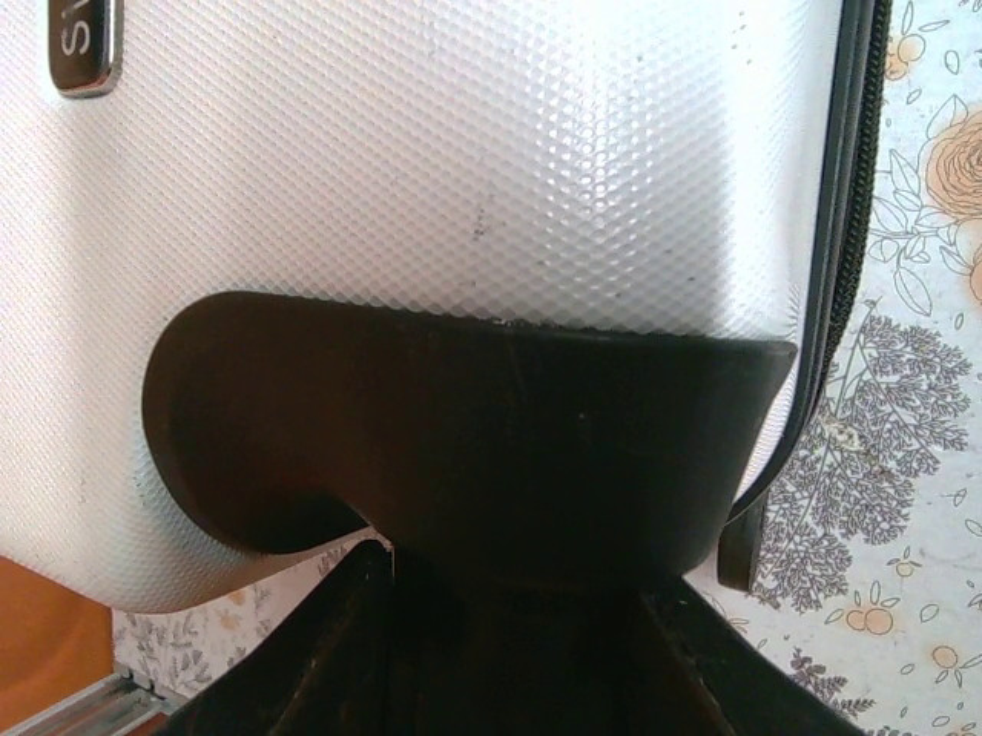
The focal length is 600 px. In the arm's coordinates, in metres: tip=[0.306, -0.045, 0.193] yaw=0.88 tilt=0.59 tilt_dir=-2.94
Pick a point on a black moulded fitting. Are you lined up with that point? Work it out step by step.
Black moulded fitting: at (461, 445)
Going straight down, the gripper lands at: (502, 572)
Gap right in the picture ≈ 0.009 m (measured parallel to the ground, though from here the point appears left of the landing spot)
Gap up in the picture ≈ 0.028 m
Picture right, in the arm's axes = (cos(yaw), sin(yaw)) = (cos(0.88), sin(0.88)) = (0.637, 0.771)
Picture up, in the arm's axes = (-sin(yaw), cos(yaw)) = (-0.771, 0.637)
Move = gap right × picture right + gap up × picture up = 0.009 × (0.637, 0.771) + 0.028 × (-0.771, 0.637) = (-0.016, 0.025) m
Goal = tip + move = (0.306, -0.045) + (-0.016, 0.025) = (0.290, -0.020) m
Length of the move = √((-0.016)² + 0.025²) = 0.030 m
Lined up (within 0.02 m)? 0.030 ≥ 0.02, so no
